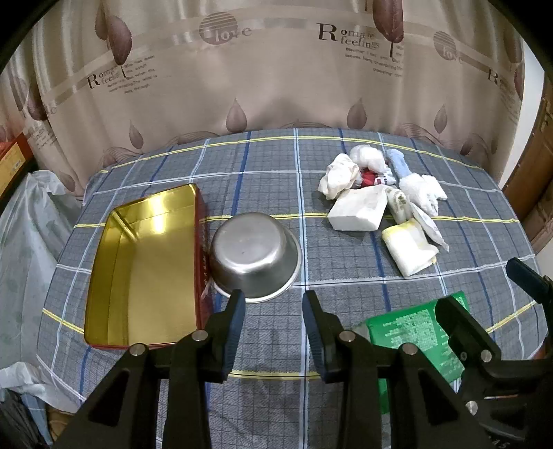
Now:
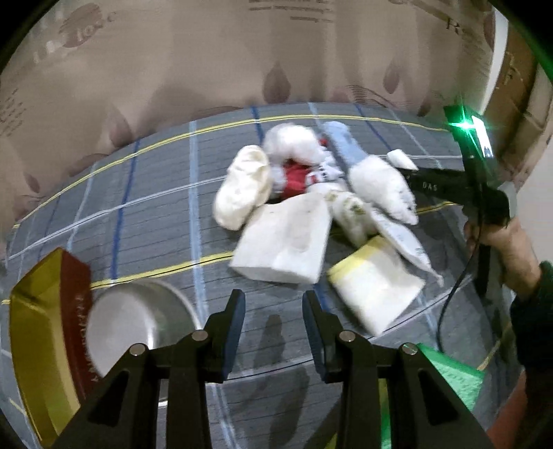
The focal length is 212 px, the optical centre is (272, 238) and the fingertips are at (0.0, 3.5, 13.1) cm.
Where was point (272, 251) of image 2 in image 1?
[355, 209]
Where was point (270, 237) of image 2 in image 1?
[354, 203]
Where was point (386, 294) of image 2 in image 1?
[414, 251]
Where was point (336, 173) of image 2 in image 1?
[392, 180]
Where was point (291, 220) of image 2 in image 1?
[367, 196]
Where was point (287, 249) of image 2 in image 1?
[365, 208]
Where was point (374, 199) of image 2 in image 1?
[412, 197]
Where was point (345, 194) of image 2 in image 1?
[396, 189]
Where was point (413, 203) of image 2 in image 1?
[435, 203]
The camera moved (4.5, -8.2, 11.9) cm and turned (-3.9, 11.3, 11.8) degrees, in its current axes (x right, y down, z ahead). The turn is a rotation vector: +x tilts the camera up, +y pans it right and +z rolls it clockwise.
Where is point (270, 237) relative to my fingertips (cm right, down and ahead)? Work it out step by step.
Match in image 1: (354, 203)
Lens distortion: too large to triangulate
Depth ≈ 16.2 cm
Right of the camera = (x − centre x) × depth / focal length = (270 − 272) × 16.2 / 212 = -0.2 cm
Down from the camera = (y − centre y) × depth / focal length = (237 − 238) × 16.2 / 212 = -0.1 cm
From the fingertips = (right, down, depth) − fingertips = (-0.2, -0.1, 16.2) − (0.0, 3.5, 13.1) = (-0.2, -3.6, 3.1) cm
Between the fingers? no
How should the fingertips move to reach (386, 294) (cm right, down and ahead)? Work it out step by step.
Match in image 1: (414, 251)
Lens distortion: too large to triangulate
Depth ≈ 15.6 cm
Right of the camera ≈ 9.6 cm
Down from the camera ≈ 4.7 cm
From the fingertips = (right, down, depth) − fingertips = (9.6, 4.7, 15.6) − (0.0, 3.5, 13.1) = (9.6, 1.2, 2.5) cm
Between the fingers? no
